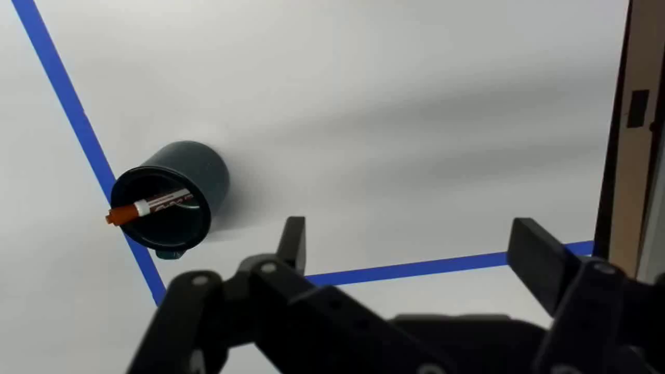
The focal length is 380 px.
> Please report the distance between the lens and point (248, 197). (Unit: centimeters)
49.1cm.
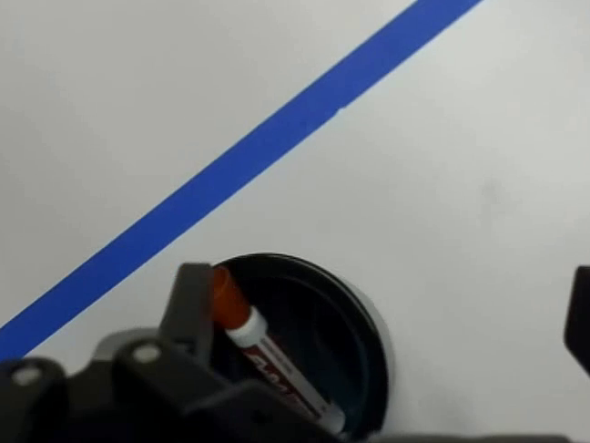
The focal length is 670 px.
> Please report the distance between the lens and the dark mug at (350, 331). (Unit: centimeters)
28.4cm.
